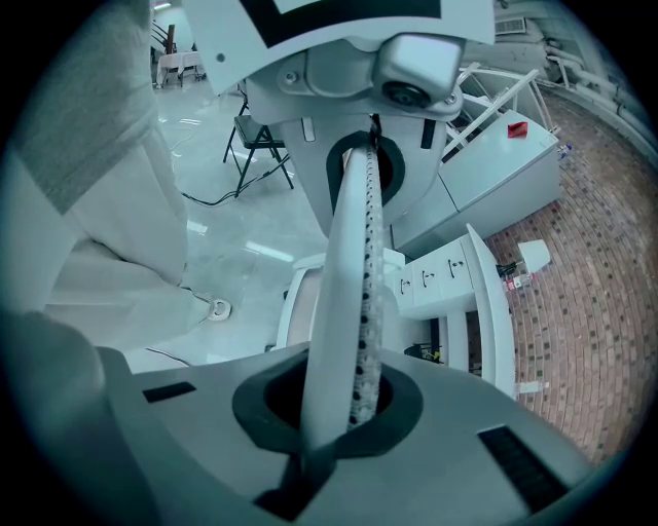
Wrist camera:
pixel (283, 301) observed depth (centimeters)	82.8
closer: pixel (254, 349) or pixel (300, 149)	pixel (300, 149)
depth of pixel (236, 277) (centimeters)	76.6
